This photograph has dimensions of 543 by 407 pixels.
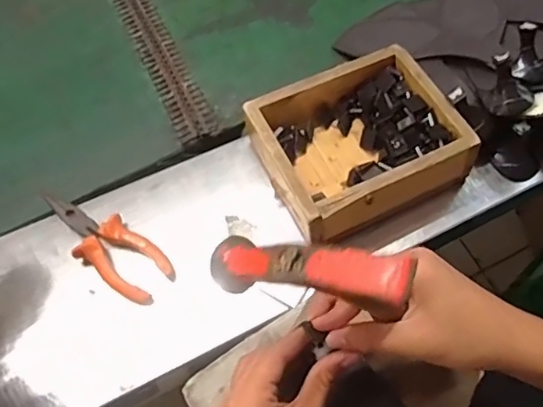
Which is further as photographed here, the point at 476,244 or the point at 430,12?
the point at 476,244

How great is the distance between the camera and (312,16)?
0.709 m

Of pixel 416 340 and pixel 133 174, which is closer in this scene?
pixel 416 340

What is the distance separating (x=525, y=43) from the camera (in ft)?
1.728

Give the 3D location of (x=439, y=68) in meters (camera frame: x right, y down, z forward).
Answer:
(0.182, -0.147, 0.576)

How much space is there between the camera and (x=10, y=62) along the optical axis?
0.730 m

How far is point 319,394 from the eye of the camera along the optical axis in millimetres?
371

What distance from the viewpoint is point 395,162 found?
525 mm

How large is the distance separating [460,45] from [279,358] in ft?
1.356

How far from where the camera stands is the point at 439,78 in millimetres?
571

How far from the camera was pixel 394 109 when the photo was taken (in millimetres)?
538

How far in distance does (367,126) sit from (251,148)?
123mm

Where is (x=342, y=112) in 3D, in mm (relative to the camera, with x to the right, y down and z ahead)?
(76, -96, 577)

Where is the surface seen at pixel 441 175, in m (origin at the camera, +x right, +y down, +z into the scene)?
(0.156, -0.026, 0.490)

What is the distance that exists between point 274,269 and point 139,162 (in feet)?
1.141

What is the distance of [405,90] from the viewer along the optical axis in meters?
0.548

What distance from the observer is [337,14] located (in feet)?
2.312

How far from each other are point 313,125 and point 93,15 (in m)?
0.362

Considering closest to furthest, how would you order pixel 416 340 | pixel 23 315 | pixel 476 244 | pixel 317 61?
pixel 416 340, pixel 23 315, pixel 317 61, pixel 476 244

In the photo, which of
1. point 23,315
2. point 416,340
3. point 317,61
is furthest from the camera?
point 317,61

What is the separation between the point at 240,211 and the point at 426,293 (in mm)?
240

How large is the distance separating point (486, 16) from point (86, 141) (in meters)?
0.484

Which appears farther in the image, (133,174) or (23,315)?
(133,174)
